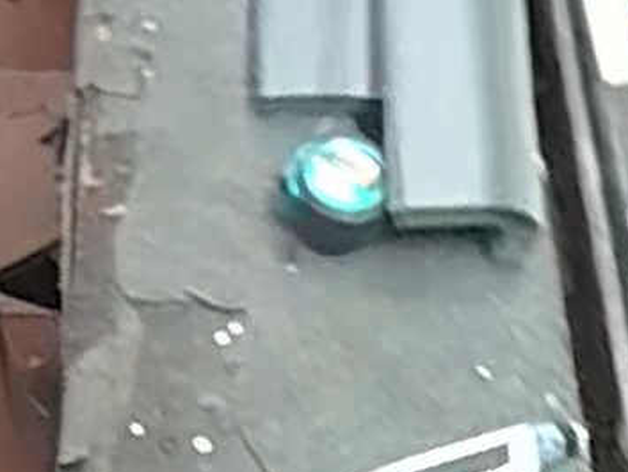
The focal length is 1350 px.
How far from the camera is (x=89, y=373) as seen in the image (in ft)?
2.421

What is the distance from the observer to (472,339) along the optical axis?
762 mm

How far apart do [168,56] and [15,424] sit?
92.9 centimetres

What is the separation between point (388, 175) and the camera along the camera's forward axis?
0.771m

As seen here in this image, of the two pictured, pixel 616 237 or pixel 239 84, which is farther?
pixel 239 84

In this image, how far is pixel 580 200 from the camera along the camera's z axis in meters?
0.790

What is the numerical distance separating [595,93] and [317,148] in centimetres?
16.1

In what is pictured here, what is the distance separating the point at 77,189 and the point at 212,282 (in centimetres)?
10.4

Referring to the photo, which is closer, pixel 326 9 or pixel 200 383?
pixel 200 383

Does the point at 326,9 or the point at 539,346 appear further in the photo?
the point at 326,9

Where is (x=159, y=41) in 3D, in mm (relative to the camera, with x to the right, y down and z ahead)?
(-97, -122, 850)

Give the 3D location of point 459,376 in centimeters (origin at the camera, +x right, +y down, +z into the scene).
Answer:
(8.0, 7.8, 75.4)

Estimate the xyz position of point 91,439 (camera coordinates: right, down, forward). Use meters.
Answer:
(-0.120, 0.110, 0.721)

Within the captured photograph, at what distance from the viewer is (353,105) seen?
2.659 feet

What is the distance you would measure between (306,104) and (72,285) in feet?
0.584

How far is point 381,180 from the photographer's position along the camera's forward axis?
770mm

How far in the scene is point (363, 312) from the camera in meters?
0.768

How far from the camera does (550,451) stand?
2.411 ft

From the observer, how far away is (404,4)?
2.750 ft

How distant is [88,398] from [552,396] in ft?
0.838

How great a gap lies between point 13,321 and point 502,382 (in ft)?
3.431
